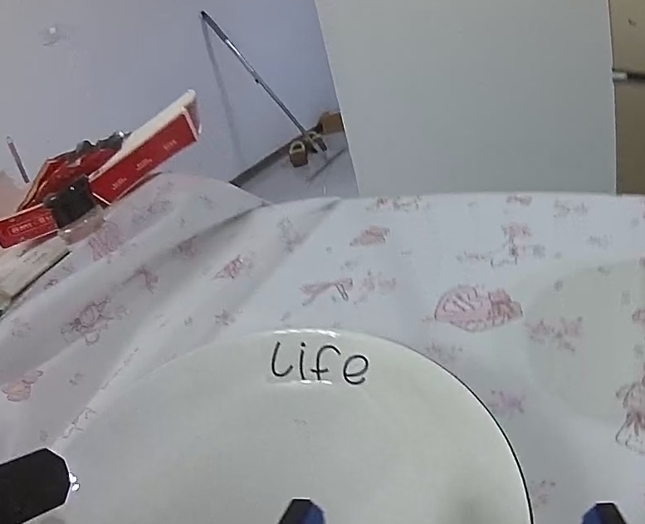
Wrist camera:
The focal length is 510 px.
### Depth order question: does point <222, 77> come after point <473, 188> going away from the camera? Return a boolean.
True

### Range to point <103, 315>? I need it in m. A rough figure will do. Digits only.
0.3

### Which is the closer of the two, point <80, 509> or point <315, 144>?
point <80, 509>

